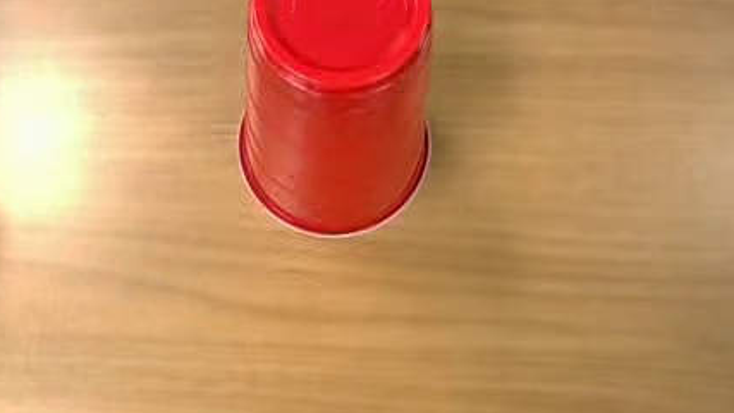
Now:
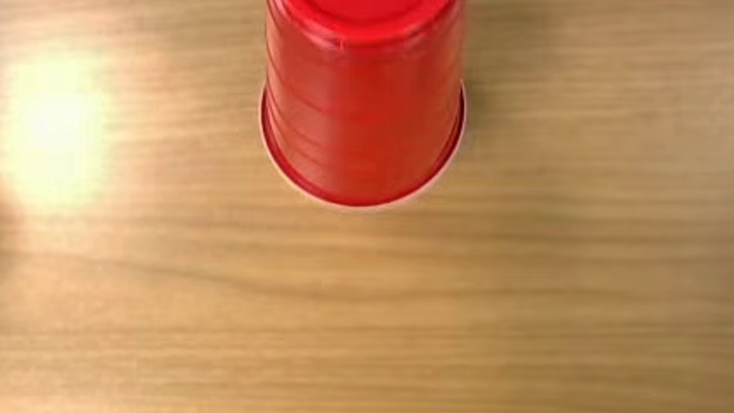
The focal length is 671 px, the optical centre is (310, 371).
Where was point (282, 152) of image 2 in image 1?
[258, 180]
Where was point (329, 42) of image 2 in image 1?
[304, 85]
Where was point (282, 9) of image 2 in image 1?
[263, 53]
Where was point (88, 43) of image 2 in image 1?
[77, 65]
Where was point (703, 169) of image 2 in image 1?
[642, 217]
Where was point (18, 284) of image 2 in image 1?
out of view
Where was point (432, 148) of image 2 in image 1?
[395, 184]
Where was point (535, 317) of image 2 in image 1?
[485, 345]
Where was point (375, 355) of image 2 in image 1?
[335, 373]
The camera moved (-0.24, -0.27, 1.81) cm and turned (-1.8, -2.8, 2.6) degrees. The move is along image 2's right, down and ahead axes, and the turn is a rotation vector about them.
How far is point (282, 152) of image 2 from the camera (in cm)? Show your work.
In image 1: (258, 180)
Lens distortion: small
With the camera's turn undone = (258, 180) rotated by (1.8, 2.8, -2.6) degrees = (281, 159)
Disparity in y = 159 - 152 = 7 px, too small to triangulate
Depth by eye ≈ 30.5 cm
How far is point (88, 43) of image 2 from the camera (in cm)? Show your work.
In image 1: (77, 65)
Lens distortion: small
With the camera's turn undone = (77, 65) rotated by (1.8, 2.8, -2.6) degrees = (96, 55)
Disparity in y = 55 - 43 = 12 px
Pixels from centre = 55 - 371 = -316 px
Depth = (focal length × move down - pixels from centre × move ahead) / disparity = (671 × (-0.27) - (-316) × 1.81) / 12 = (-181.17 - (-571.96)) / 12 = 390.79 / 12 = 32.6 cm
